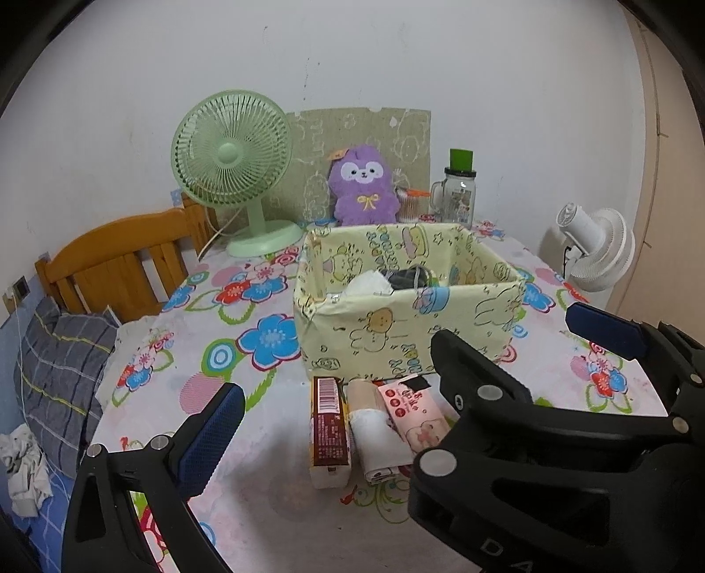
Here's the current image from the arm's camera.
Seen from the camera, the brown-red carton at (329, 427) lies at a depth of 6 inches.
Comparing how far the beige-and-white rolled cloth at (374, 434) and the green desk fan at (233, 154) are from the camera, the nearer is the beige-and-white rolled cloth.
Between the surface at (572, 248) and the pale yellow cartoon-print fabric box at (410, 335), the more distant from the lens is the surface at (572, 248).
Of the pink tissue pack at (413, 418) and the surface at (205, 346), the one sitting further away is the surface at (205, 346).
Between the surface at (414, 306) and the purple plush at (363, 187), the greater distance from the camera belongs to the purple plush at (363, 187).
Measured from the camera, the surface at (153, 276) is 26 inches away.
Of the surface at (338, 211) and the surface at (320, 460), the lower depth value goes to the surface at (320, 460).
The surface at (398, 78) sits 18 inches from the camera.
